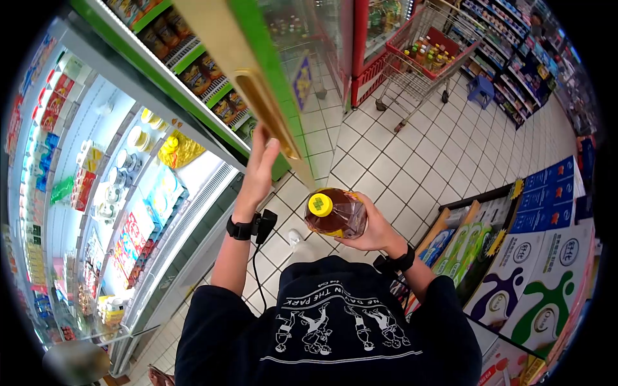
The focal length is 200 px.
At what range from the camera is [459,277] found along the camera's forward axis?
62.3 cm

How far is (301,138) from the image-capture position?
5.023ft

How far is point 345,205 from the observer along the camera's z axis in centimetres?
29.4

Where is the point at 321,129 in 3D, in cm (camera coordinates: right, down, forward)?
(13.5, -51.5, 158.4)

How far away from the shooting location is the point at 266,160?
297 millimetres

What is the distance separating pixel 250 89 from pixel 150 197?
3.500ft

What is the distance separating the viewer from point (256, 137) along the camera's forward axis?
335mm

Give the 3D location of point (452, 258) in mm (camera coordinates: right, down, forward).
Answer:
(719, 324, 736)

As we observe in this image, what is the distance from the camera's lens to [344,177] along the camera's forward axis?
1510mm

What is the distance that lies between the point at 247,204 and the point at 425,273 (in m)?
0.394

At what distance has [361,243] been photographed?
0.375 meters

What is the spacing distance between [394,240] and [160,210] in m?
1.091

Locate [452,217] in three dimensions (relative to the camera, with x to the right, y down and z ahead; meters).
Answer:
(1.038, 0.179, 1.122)

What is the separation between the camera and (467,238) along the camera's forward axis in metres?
0.721

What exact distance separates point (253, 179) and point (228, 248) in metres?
0.140

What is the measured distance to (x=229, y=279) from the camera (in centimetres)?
34.1

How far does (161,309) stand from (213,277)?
1.332m
